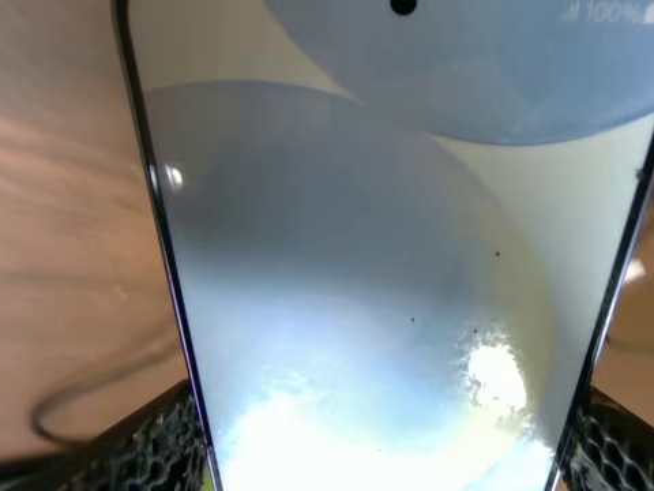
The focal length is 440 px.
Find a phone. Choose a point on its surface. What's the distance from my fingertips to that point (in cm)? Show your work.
Where the fingertips would meet: at (389, 402), depth: about 9.5 cm
Phone: at (402, 145), depth: about 6.3 cm
Ahead = object depth - fingertip depth = 6.3 - 9.5 = -3.2 cm
Right of the fingertips: about 0.2 cm
Down from the fingertips: about -4.8 cm
Straight-line distance = sqrt(ahead^2 + right^2 + down^2) = sqrt((-3.2)^2 + 0.2^2 + (-4.8)^2) = 5.8 cm
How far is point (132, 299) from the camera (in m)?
0.222
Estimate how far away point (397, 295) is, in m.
0.074
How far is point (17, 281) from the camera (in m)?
0.177
